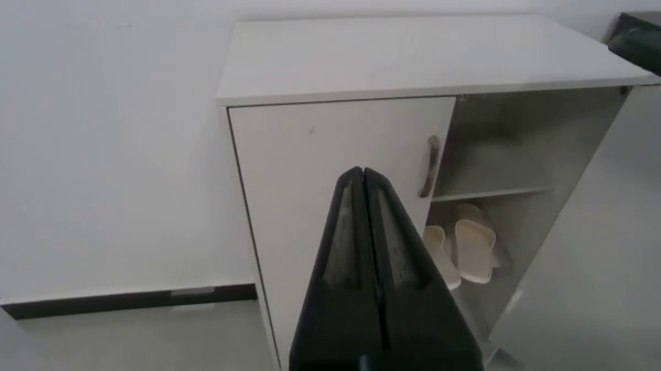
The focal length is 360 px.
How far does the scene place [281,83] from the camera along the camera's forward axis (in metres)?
0.391

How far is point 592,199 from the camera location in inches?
20.80

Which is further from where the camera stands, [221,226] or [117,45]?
[221,226]

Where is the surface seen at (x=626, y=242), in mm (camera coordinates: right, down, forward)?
(438, 85, 519)

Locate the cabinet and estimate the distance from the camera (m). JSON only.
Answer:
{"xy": [423, 58], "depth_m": 0.441}

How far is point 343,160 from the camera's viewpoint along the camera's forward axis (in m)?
0.436

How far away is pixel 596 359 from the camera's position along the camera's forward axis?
631 millimetres

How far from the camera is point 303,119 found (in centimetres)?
39.6

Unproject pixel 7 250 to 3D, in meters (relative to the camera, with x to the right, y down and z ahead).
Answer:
(-0.709, 0.143, 0.781)

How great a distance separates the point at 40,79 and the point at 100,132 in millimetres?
114

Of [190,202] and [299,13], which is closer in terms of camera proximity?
[299,13]

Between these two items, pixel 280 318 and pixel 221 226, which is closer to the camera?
pixel 280 318

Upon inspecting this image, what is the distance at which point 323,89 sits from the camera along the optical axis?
0.380 meters

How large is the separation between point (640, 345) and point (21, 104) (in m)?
1.093

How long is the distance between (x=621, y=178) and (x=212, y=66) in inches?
25.37

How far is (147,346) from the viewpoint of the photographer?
0.869 m

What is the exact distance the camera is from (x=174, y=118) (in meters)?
0.652

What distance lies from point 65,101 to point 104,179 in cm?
16.5
